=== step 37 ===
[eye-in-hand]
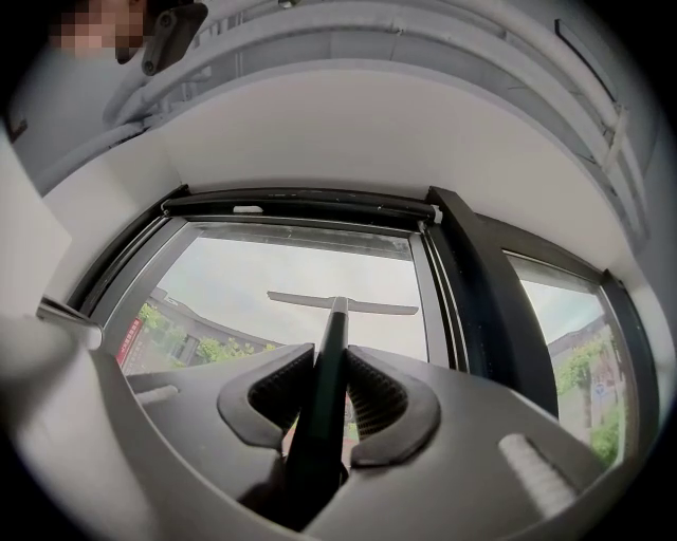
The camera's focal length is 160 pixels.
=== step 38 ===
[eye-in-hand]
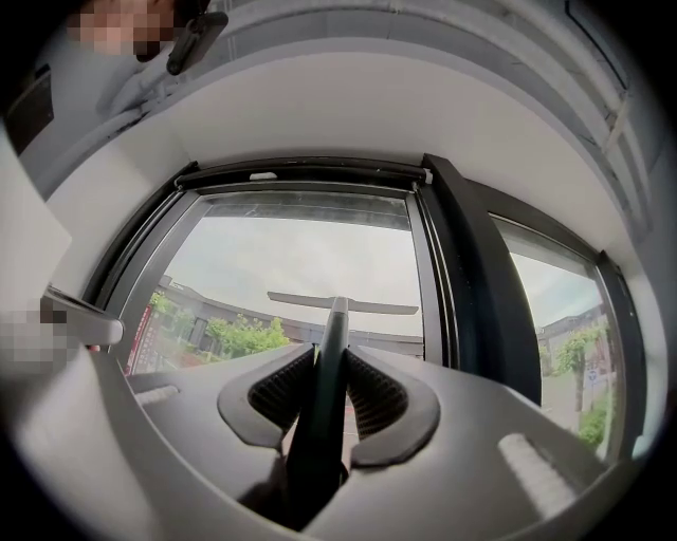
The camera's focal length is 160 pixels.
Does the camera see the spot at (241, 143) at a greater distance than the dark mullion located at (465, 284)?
Yes
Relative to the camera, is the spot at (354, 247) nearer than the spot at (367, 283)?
No
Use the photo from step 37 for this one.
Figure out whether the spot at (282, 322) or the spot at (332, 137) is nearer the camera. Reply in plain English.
Going with the spot at (282, 322).
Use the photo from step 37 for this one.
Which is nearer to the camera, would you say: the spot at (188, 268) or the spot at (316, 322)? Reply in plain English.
That would be the spot at (316, 322).
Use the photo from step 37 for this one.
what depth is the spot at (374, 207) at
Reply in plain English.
The spot at (374, 207) sits about 30.0 cm away.
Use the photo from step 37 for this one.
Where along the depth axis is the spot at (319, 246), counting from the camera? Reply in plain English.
I'd say 38.1 cm.
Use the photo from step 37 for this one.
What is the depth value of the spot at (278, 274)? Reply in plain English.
Approximately 33.7 cm.
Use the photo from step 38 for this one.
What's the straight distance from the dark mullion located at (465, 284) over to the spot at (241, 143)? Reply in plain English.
About 70.6 cm apart.
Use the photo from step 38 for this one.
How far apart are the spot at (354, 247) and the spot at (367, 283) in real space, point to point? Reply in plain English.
It comes to 9.1 cm.
